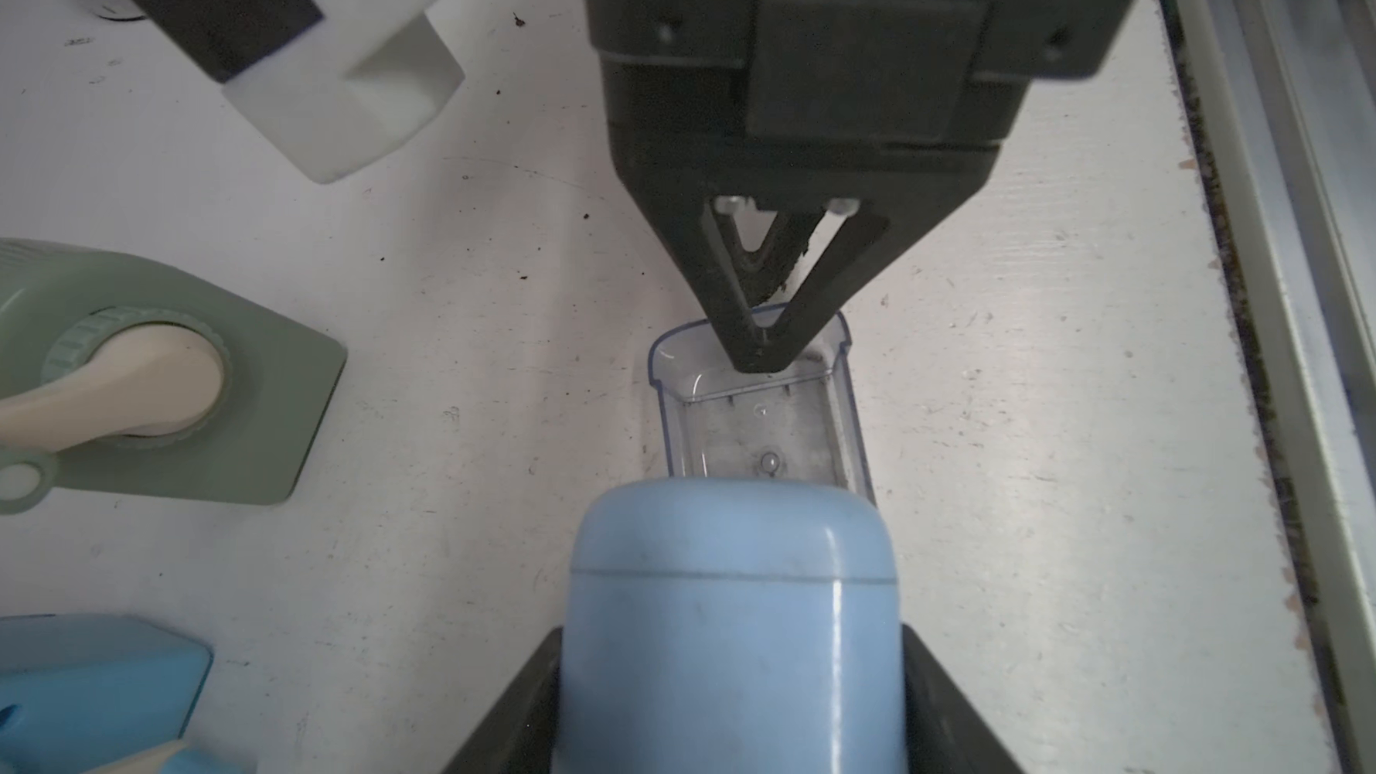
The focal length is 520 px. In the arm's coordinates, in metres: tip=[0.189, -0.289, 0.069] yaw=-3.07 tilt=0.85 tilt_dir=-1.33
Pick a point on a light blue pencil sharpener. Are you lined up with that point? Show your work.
Light blue pencil sharpener: pixel (726, 551)
Where the gripper would land, going straight down: (703, 636)
Offset right in the picture ≈ 0.009 m
Offset up in the picture ≈ 0.014 m
Picture right, in the arm's axes = (cos(yaw), sin(yaw)) = (cos(-3.07), sin(-3.07)) = (-0.997, -0.072)
Picture up, in the arm's axes = (-sin(yaw), cos(yaw)) = (0.072, -0.997)
Move = offset right × picture right + offset up × picture up = 0.009 × (-0.997, -0.072) + 0.014 × (0.072, -0.997) = (-0.008, -0.015) m
Target = tip + move = (0.189, -0.289) + (-0.008, -0.015) = (0.181, -0.304) m
Length of the move = √((-0.008)² + (-0.015)²) = 0.017 m
Lined up (within 0.02 m)? 0.017 < 0.02, so yes
